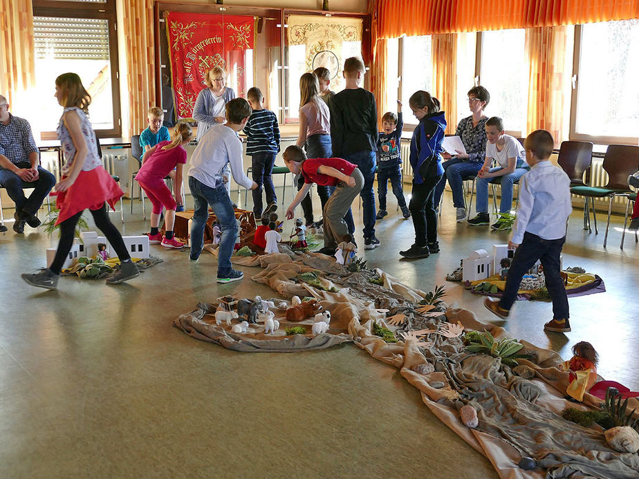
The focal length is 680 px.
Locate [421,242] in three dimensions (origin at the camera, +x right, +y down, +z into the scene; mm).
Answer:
(910, 31, 6090)

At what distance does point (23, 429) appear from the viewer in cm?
295

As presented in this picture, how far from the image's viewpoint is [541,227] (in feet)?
13.4

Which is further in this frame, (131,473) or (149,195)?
(149,195)

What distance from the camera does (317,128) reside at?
634 centimetres

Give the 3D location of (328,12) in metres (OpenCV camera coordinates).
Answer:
(0.15, -3.62, 10.85)

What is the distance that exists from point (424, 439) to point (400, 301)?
72.6 inches

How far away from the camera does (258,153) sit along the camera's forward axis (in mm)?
7223

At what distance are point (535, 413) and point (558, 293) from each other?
132 centimetres

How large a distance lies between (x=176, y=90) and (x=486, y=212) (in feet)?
15.5

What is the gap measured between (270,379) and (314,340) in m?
0.51

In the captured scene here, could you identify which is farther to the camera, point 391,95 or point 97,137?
point 391,95

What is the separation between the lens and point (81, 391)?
3.33m

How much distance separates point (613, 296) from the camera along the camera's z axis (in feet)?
16.0

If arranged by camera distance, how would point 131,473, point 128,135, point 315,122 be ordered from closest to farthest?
point 131,473 → point 315,122 → point 128,135

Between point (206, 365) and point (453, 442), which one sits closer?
point (453, 442)

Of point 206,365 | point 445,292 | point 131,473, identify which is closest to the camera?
point 131,473

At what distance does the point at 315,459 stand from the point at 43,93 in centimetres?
778

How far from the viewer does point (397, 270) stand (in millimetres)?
5617

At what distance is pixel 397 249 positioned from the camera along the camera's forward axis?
638 cm

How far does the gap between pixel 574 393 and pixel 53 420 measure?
238 cm

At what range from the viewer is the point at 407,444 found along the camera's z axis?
2811 mm

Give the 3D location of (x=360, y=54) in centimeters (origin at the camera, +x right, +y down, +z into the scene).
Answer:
(69, -309, 1143)
